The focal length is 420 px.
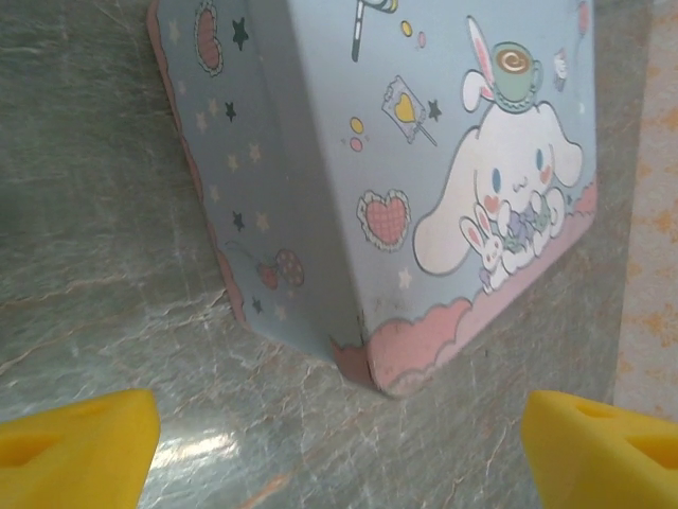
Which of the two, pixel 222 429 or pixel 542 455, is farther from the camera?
pixel 222 429

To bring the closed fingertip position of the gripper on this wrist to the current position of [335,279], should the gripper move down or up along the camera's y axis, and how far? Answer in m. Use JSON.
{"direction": "up", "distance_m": 0.029}

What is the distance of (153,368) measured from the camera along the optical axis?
0.142 metres

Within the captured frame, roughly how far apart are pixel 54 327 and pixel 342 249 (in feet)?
0.300

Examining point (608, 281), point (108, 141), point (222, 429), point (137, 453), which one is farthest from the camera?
point (608, 281)

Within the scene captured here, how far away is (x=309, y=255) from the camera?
106 millimetres

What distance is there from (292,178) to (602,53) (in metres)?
0.463

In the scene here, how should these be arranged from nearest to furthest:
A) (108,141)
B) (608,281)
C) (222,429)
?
(108,141) → (222,429) → (608,281)

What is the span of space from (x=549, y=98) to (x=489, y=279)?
0.258ft

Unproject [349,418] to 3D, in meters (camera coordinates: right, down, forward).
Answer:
(0.008, 0.082, 0.209)

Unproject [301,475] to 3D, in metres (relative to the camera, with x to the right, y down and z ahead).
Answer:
(-0.015, 0.101, 0.191)

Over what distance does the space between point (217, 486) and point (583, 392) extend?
17.35 inches

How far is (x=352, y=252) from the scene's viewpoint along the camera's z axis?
0.096 m

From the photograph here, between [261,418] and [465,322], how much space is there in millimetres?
96

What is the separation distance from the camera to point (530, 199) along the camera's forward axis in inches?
6.20

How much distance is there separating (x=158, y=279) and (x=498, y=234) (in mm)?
117

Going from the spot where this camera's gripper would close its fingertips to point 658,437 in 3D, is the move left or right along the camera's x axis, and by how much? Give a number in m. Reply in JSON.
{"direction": "right", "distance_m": 0.054}

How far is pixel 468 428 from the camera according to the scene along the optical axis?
0.291 meters

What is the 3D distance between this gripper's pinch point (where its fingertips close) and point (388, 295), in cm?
3.0

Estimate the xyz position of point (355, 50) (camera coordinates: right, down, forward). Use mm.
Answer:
(5, -45, 92)

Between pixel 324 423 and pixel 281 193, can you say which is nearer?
pixel 281 193

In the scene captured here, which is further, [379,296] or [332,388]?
[332,388]

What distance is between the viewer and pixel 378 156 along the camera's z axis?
0.100 meters

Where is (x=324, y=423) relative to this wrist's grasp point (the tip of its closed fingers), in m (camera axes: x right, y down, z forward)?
(-0.006, 0.045, 0.105)

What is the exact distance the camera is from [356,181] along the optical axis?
0.314 ft

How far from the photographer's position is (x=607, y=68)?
1.419 feet

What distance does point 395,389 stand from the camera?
0.361 ft
